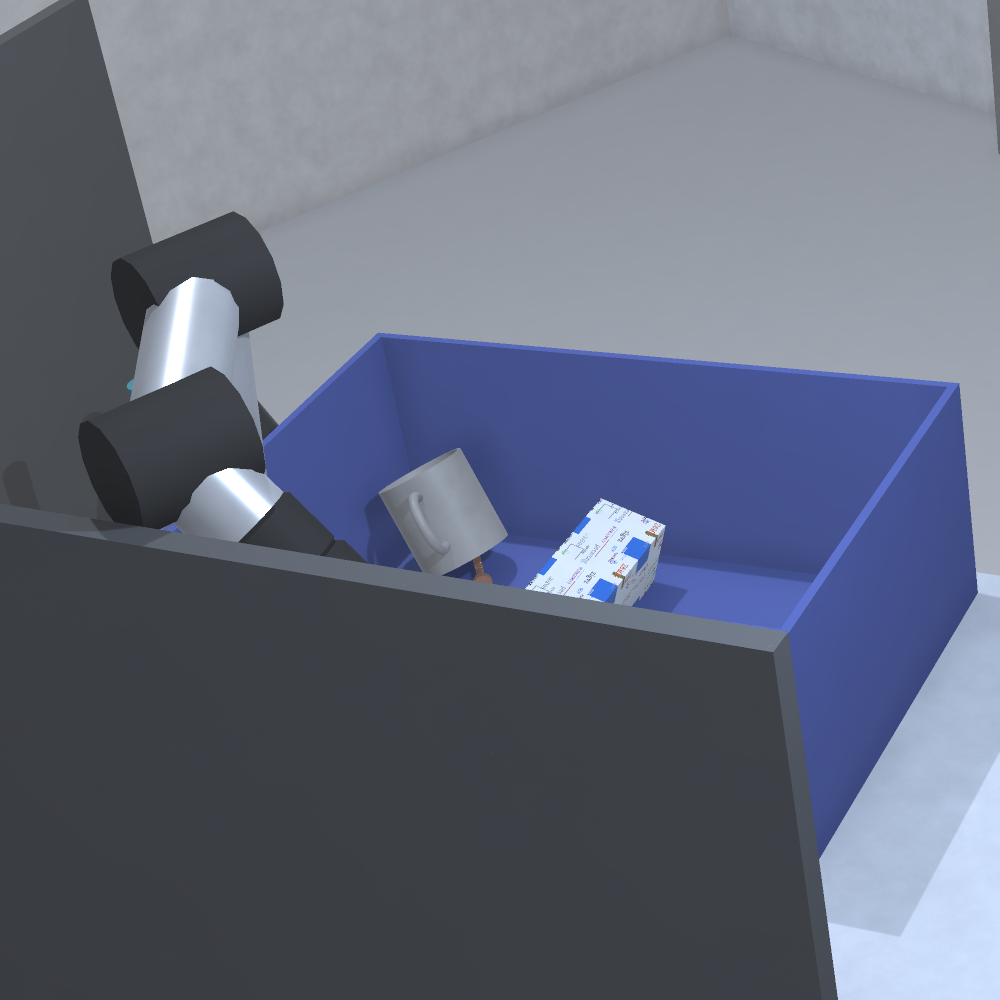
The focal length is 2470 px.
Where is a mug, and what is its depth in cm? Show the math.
Position in the image: (443, 513)
Endpoints: (418, 468), (469, 560)
Size in pixels = √((469 - 418)² + (560 - 468)²) = 105 px
True size ≈ 10.1 cm
Distance from the camera = focal length · true size / size in pixels = 2470 · 10.1 / 105 = 237.6 cm
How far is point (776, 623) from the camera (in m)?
2.279
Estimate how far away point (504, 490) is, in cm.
247.0
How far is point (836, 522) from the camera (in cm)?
229.5
